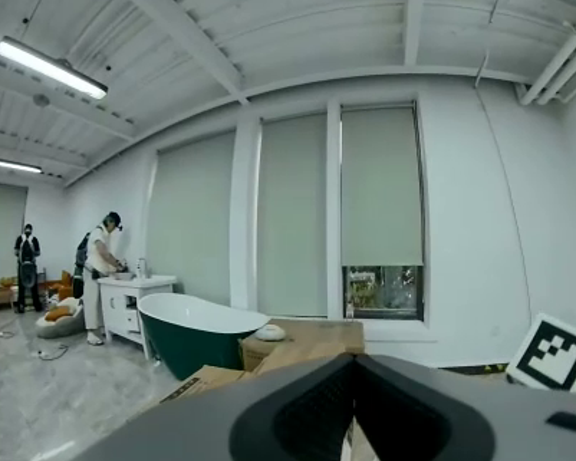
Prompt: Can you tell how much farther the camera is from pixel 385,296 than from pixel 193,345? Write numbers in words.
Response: twenty-nine centimetres

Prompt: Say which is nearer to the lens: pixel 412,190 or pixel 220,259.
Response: pixel 412,190

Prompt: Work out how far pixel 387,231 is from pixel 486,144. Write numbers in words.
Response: one hundred twenty-three centimetres

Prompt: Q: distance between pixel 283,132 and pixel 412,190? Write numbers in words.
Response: one hundred forty-five centimetres

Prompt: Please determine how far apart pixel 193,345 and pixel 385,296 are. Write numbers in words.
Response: one hundred sixty-six centimetres

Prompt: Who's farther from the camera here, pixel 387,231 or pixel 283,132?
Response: pixel 283,132

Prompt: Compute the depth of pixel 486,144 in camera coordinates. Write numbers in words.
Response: one hundred thirty-four centimetres

